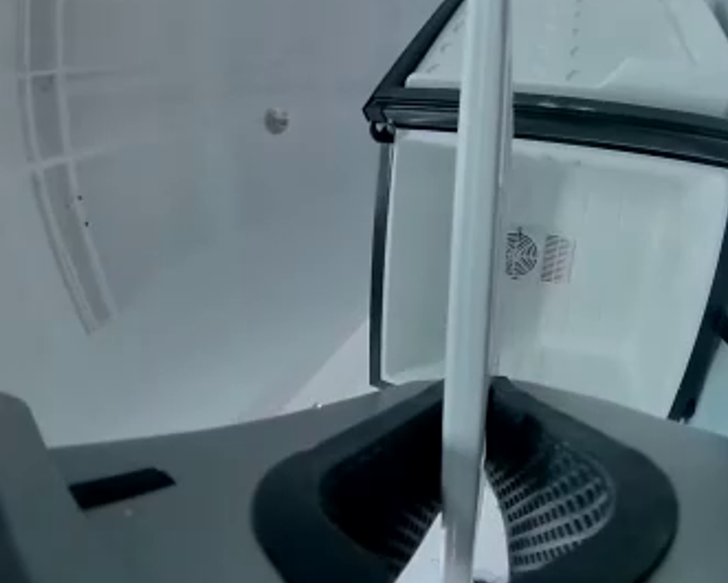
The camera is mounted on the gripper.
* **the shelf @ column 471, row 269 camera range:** 0.3 feet
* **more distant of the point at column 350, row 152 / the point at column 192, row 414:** the point at column 350, row 152
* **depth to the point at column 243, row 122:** 6.3 feet
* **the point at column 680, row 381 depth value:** 0.9 feet
